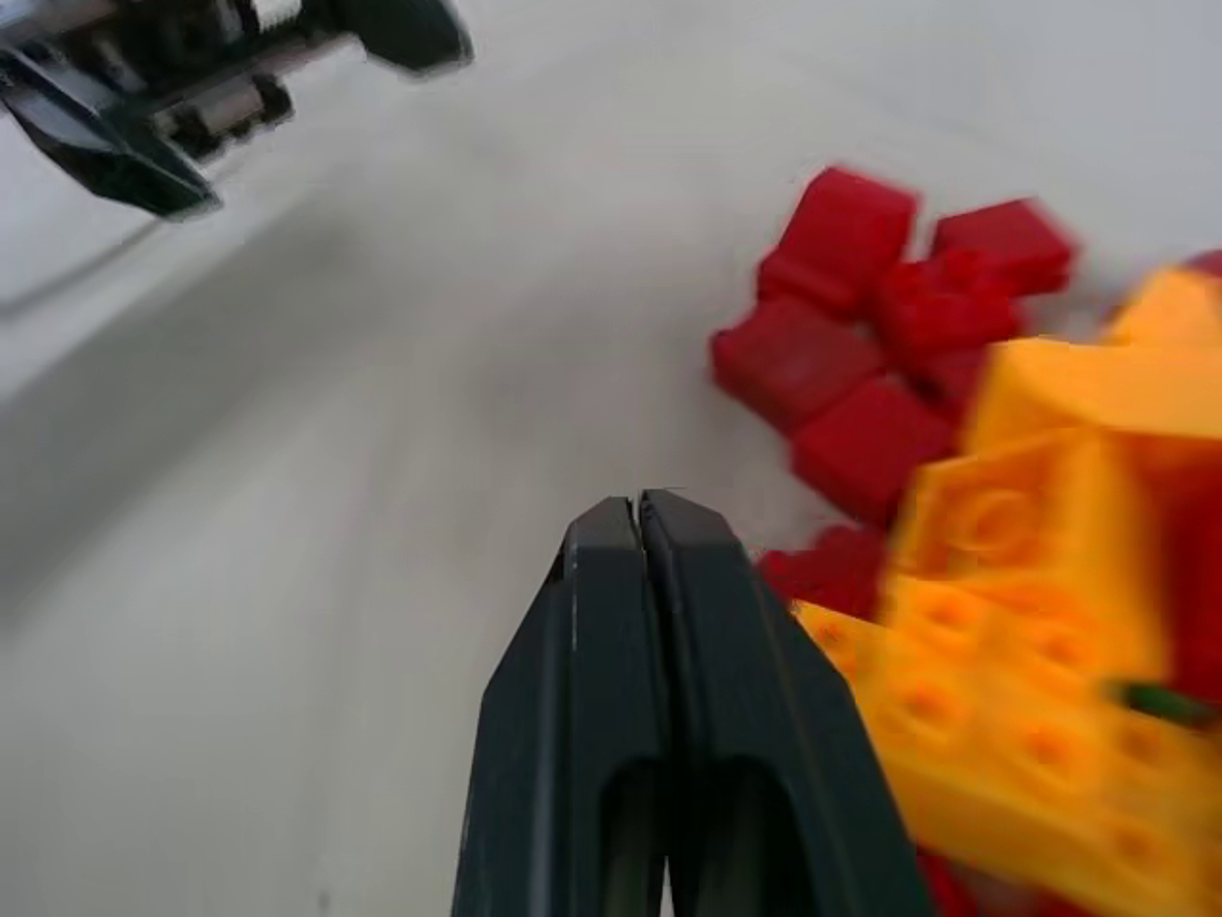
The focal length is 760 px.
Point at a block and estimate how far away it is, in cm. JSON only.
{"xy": [821, 256], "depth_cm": 21.3}
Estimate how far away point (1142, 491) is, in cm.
11.9
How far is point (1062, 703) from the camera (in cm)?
9.8
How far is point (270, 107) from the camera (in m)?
0.222
